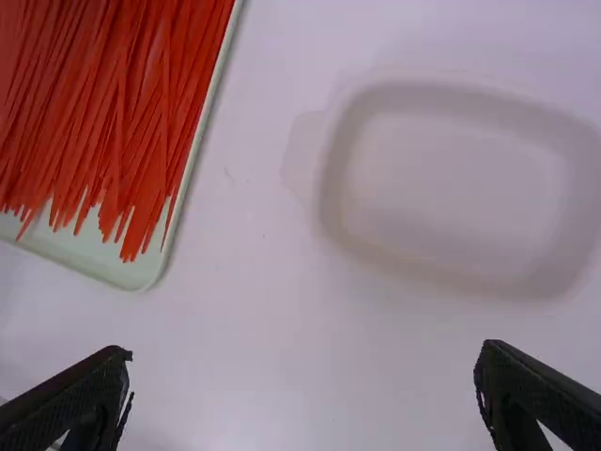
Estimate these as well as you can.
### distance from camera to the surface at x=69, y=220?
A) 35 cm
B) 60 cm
A)

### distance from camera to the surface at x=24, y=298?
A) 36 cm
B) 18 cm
A)

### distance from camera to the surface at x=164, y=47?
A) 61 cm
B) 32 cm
B)

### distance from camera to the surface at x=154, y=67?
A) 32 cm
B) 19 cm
A)

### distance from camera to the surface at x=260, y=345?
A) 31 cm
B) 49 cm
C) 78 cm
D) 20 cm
A)

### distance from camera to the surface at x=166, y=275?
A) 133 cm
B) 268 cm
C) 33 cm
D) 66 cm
C)

